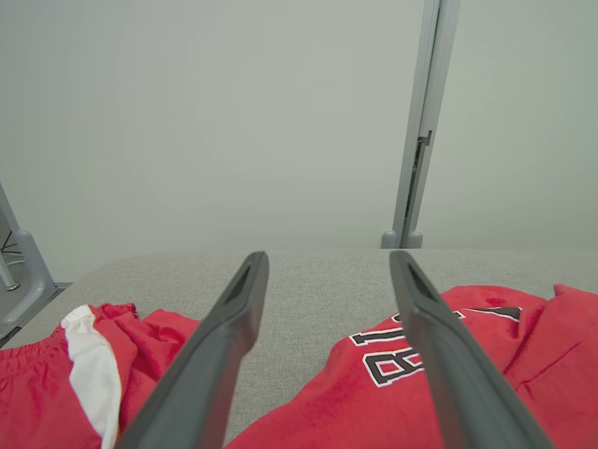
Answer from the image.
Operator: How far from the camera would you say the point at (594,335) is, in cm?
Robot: 19.7 centimetres
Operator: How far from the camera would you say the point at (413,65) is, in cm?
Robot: 63.6 centimetres
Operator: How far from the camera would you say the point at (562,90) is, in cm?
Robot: 63.0 centimetres
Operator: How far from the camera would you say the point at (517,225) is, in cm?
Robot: 78.0 centimetres
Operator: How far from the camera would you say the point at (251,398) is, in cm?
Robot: 24.4 centimetres
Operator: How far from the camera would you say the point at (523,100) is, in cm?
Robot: 64.6 centimetres
